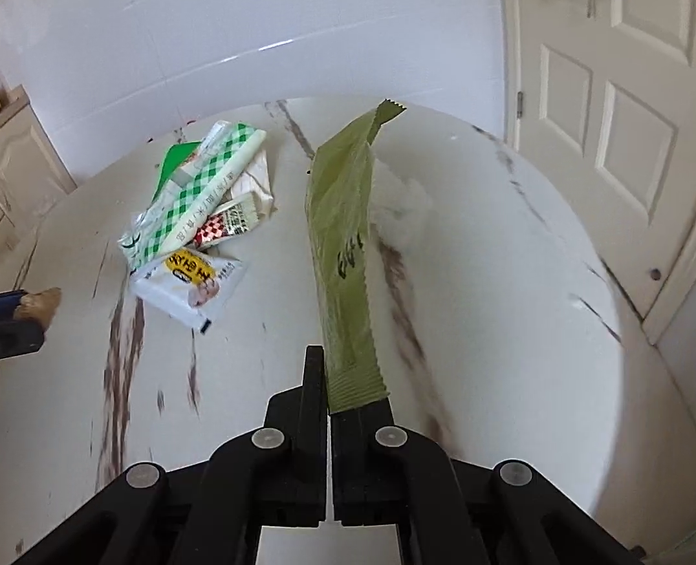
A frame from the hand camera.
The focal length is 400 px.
(1) what is distance of the red-checked packet at 227,227 to the camera
Solution: approximately 26.8 centimeters
(2) I'd like to know the distance between the green-checked wrapper at 190,204 and the white door at 638,101.
Solution: approximately 97.3 centimeters
(3) Tell me the distance from the viewpoint to the white-yellow packet at 190,278.
Solution: approximately 23.5 centimeters
(4) closer one? the white door at 638,101 / the green-checked wrapper at 190,204
Solution: the green-checked wrapper
(5) I want the one farther from the camera, the spot at pixel 60,111 or the spot at pixel 534,390.
Solution: the spot at pixel 60,111
(6) how far is it the spot at pixel 446,156 to the spot at pixel 428,65
Solution: approximately 114.2 centimeters
(7) Tell me which of the spot at pixel 446,156 and the spot at pixel 71,15 is more distant from the lens.
Solution: the spot at pixel 71,15
